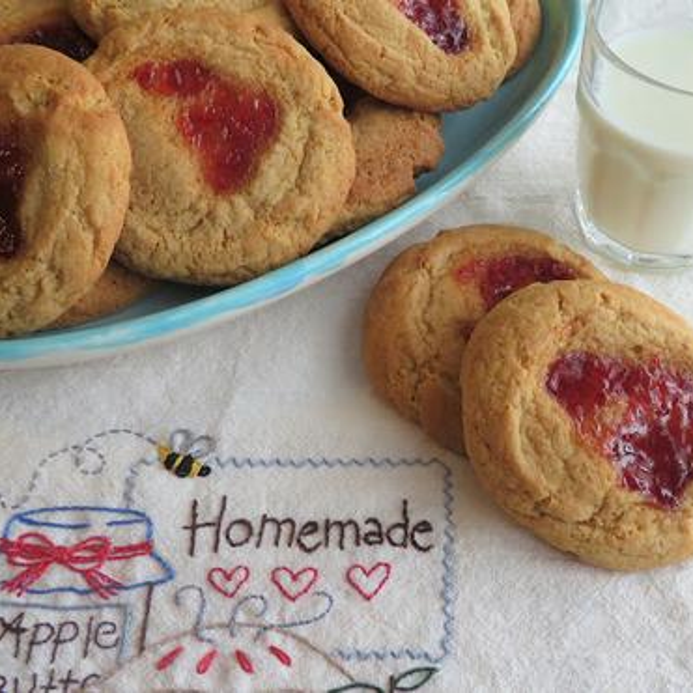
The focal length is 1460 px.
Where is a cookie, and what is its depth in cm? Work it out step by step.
Position in the image: (225, 146)
Opposite edges: (185, 12), (260, 273)
Span in pixels = √((260 - 185)² + (273 - 12)²) = 272 px
Actual span ≈ 7.7 cm
Depth = focal length × actual span / span in pixels = 1460 × 7.7 / 272 = 41.3 cm
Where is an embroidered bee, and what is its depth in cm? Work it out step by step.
Position in the image: (187, 454)
Opposite edges: (157, 452), (213, 451)
Span in pixels = √((213 - 157)² + (452 - 451)²) = 56 px
Actual span ≈ 1.6 cm
Depth = focal length × actual span / span in pixels = 1460 × 1.6 / 56 = 41.7 cm
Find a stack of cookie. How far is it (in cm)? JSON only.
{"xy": [566, 395], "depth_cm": 39.3}
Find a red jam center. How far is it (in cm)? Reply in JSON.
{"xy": [643, 421], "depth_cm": 39.1}
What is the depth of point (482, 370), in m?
0.394
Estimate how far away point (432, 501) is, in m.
0.405
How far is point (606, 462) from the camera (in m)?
0.383
